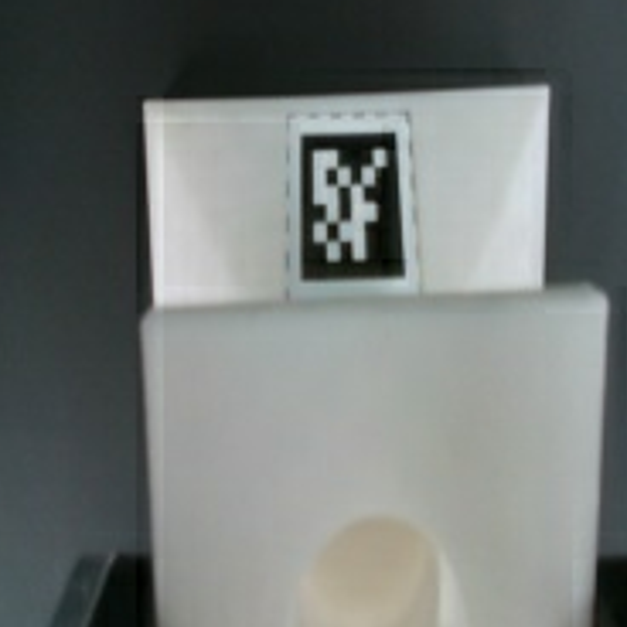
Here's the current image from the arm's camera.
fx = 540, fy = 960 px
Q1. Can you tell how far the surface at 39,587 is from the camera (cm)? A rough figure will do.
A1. 14 cm

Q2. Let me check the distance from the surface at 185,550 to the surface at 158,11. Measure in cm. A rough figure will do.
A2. 7 cm

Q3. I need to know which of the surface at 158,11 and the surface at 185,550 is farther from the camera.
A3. the surface at 158,11

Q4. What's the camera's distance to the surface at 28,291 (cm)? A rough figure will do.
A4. 13 cm

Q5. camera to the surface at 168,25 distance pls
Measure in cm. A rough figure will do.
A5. 12 cm

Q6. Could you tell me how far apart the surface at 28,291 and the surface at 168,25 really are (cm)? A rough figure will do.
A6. 5 cm

